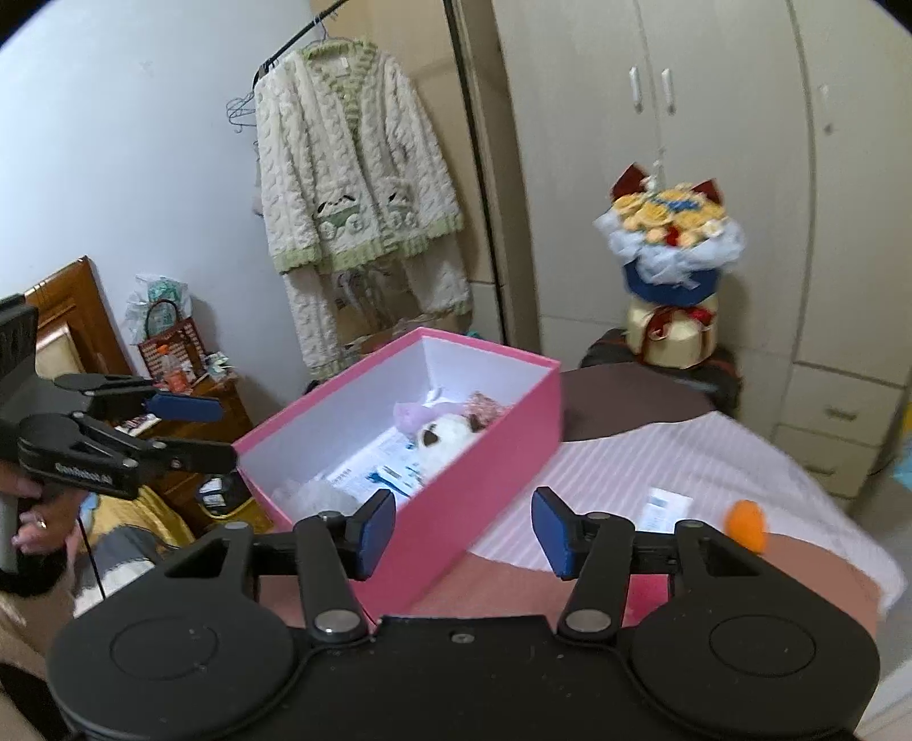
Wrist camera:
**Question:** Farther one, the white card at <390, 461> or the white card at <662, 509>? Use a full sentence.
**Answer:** Of the white card at <390, 461> and the white card at <662, 509>, the one with the larger depth is the white card at <390, 461>.

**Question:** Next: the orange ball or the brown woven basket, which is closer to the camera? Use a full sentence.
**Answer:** Of the orange ball and the brown woven basket, the camera is closer to the orange ball.

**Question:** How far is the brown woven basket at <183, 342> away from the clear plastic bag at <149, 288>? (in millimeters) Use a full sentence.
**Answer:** Going straight from the brown woven basket at <183, 342> to the clear plastic bag at <149, 288> covers 238 millimeters.

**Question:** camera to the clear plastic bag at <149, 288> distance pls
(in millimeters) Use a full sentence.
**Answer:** Measured from the camera, the clear plastic bag at <149, 288> is 1095 millimeters away.

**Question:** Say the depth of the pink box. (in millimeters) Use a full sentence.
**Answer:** In camera coordinates, the pink box has a depth of 463 millimeters.

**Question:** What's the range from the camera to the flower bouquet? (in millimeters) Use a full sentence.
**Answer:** Along the camera's viewing axis, the flower bouquet is 613 millimeters out.

